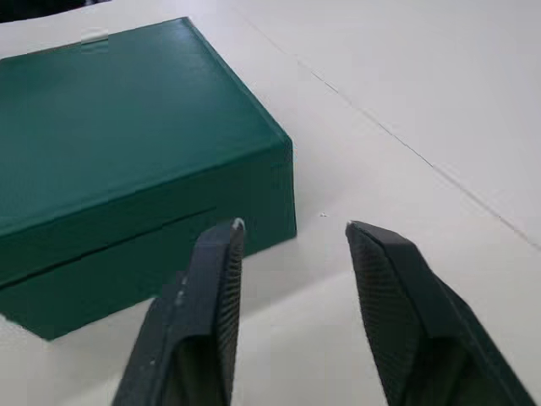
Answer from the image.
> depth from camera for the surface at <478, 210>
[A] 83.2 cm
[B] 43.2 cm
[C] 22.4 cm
[C]
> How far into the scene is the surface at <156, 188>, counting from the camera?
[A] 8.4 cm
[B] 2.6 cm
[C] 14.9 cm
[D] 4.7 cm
[C]
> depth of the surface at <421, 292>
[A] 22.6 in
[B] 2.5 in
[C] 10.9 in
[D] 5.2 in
[B]
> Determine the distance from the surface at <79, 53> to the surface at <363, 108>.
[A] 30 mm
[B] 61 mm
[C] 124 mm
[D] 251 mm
[D]
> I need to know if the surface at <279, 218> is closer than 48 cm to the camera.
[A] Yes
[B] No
[A]
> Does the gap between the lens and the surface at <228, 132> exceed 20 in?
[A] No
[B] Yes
[A]
